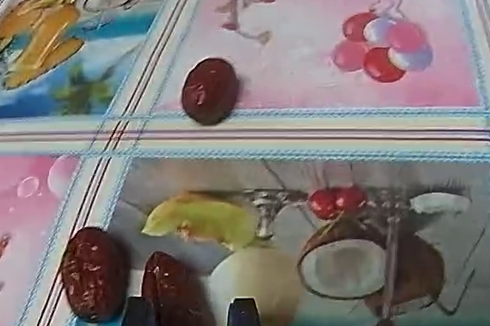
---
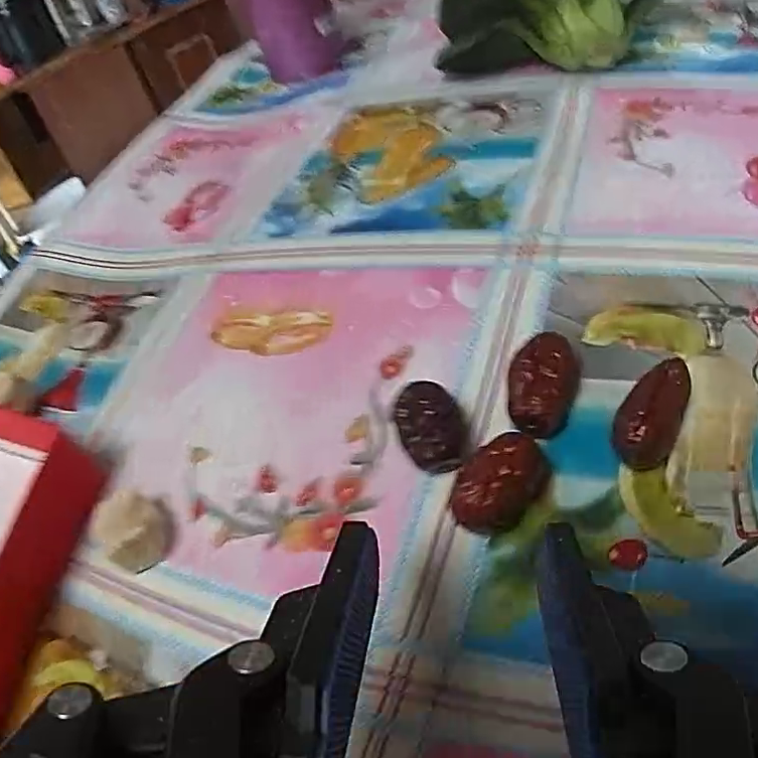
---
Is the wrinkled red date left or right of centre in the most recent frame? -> Right.
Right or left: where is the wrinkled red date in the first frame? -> Left.
